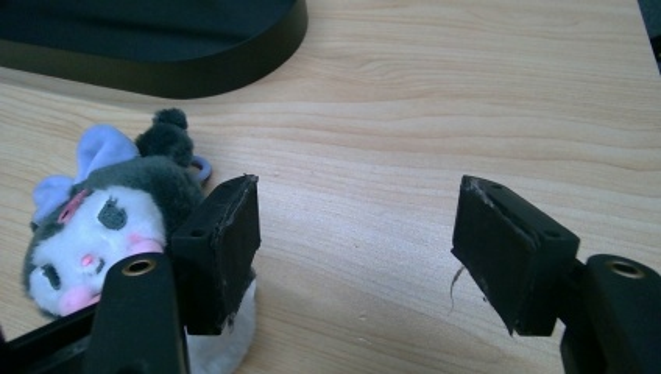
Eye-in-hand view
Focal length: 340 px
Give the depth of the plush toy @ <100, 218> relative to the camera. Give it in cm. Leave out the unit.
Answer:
12.1
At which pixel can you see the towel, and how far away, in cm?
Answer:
not visible
